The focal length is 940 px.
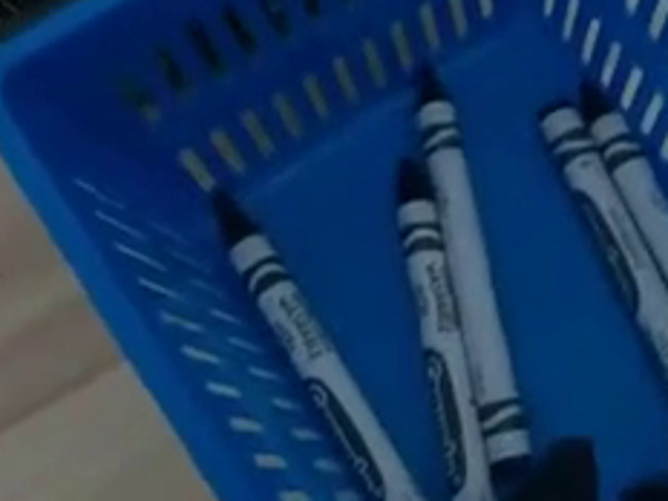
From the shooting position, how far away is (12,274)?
21.7cm

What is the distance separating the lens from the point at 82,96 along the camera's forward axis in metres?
0.17

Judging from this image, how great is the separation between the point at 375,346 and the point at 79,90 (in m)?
0.07

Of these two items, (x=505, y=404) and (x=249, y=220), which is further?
(x=249, y=220)

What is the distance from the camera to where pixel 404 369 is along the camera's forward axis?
19.2 centimetres

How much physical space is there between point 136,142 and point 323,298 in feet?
0.15

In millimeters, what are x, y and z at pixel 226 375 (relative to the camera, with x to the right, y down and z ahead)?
(-17, 21, 162)

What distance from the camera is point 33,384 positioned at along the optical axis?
208 mm

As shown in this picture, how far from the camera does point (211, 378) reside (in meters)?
0.15

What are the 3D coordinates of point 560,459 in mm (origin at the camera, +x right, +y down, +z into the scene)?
(22, 21, 89)

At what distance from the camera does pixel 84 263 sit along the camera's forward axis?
14.9 centimetres

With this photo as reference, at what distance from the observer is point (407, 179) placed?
0.20 meters

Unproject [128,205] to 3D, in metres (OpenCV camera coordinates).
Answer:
(-0.036, -0.008, 0.184)

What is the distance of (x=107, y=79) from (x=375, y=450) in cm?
8.1

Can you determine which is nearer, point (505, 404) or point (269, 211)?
point (505, 404)

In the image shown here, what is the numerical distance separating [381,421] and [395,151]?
5.9 centimetres

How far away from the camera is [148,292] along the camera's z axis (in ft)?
0.52

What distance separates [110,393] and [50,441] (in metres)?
0.01

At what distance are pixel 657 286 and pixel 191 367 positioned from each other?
0.09m

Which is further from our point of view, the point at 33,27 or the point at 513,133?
the point at 513,133

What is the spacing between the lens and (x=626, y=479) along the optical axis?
175 millimetres
